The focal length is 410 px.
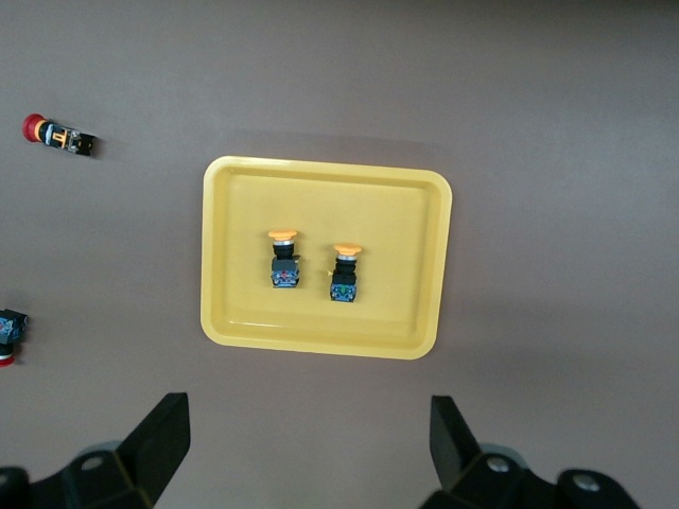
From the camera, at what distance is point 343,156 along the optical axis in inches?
22.44

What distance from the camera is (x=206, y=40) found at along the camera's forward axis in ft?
1.803

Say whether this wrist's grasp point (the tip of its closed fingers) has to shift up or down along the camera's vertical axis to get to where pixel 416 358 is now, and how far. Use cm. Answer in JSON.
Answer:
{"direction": "down", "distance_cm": 9.4}

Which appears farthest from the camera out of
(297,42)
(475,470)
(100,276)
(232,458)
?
(232,458)

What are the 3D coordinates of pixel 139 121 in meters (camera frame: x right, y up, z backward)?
(-0.283, 0.188, -0.568)

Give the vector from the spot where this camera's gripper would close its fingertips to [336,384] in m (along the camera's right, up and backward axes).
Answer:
(0.003, -0.135, -0.459)

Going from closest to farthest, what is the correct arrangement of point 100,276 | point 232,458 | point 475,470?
point 475,470 < point 100,276 < point 232,458

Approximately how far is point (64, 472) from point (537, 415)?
2.182 ft

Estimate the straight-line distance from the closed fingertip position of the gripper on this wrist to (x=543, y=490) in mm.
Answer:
87

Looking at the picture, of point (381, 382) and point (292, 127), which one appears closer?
point (292, 127)

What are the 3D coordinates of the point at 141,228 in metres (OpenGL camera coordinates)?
(-0.291, 0.040, -0.592)

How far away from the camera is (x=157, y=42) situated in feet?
1.809

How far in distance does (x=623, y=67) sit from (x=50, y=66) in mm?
777

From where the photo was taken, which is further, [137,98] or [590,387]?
[590,387]

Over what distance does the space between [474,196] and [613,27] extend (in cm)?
28.0

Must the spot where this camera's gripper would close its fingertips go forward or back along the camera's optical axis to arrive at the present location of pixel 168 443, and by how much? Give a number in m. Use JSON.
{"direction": "back", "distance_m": 0.033}

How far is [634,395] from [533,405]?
0.153 m

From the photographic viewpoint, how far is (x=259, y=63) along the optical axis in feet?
1.813

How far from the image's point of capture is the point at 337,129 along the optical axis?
56.4cm

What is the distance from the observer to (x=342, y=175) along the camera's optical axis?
562mm

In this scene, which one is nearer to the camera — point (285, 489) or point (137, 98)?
point (137, 98)

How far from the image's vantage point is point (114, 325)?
24.25 inches

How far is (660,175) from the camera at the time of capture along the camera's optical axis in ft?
1.848

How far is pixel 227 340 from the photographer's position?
1.940 ft

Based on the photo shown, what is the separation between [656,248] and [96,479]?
701mm

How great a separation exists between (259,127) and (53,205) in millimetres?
322

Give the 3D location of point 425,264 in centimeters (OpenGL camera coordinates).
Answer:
(11.9, -1.2, -58.6)
